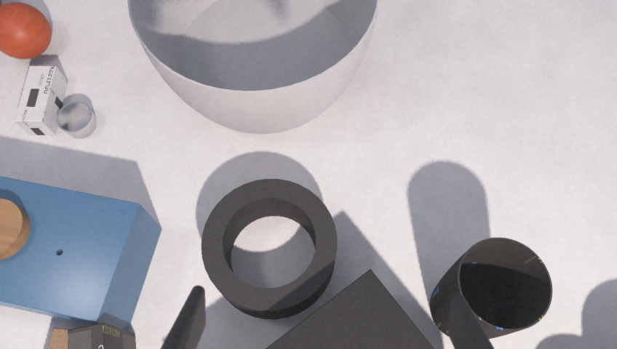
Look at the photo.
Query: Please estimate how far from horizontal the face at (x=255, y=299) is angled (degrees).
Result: 0
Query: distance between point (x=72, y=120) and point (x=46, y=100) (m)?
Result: 0.032
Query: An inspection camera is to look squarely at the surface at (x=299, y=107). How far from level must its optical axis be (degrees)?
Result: 7
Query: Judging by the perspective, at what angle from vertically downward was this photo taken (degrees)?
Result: 23
